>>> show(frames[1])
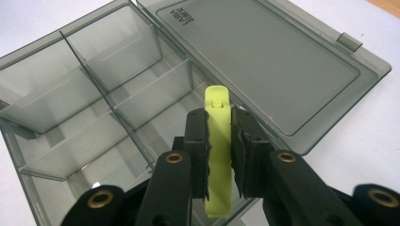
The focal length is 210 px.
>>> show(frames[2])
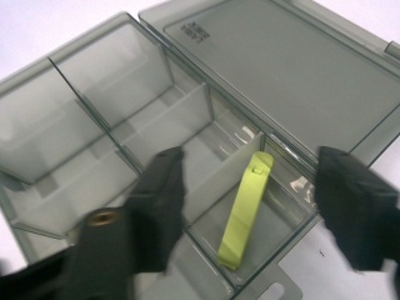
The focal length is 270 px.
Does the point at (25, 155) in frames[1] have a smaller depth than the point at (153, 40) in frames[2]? yes
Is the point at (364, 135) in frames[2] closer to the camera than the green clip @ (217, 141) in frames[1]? no
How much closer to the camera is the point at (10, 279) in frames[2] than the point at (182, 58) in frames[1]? 9.8 cm
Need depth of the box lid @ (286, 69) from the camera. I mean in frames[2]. roughly 20.7 cm
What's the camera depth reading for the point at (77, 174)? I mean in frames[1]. roughly 15.8 cm
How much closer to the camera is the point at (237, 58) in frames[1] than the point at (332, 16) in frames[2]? 3.1 cm
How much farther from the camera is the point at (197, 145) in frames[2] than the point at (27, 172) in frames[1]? 7.1 cm
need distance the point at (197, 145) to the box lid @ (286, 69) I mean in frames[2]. roughly 9.3 cm
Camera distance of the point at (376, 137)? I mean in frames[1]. roughly 16.2 cm
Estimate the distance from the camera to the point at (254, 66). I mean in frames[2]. roughly 21.2 cm
